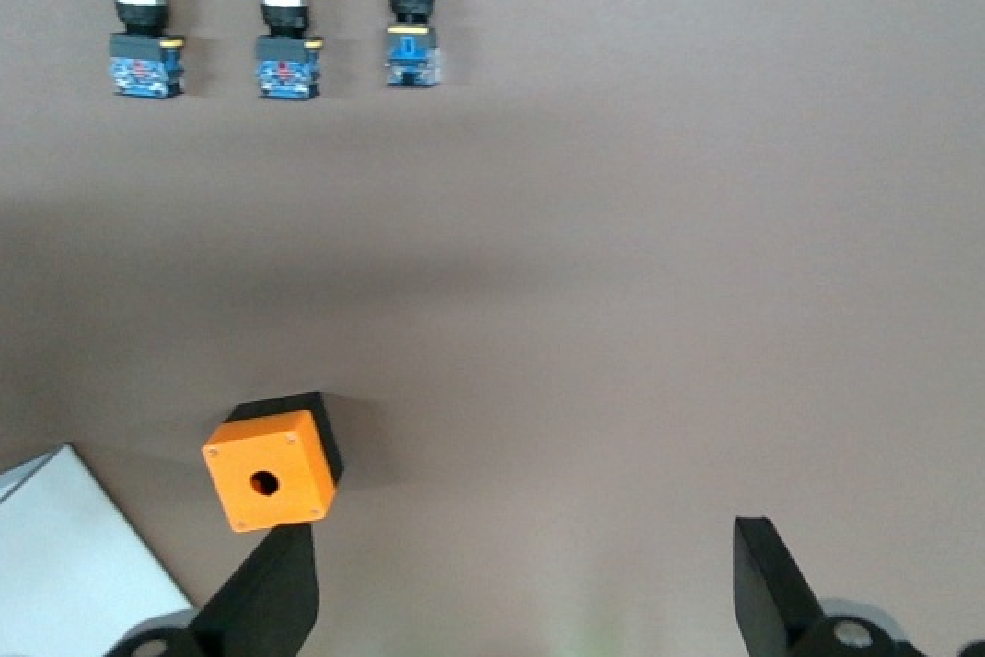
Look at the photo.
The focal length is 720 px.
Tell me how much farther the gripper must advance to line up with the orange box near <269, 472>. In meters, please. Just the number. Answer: 0.347
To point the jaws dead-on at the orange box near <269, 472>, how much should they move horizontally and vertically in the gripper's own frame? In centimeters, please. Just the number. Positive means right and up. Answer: -20.8, -12.7
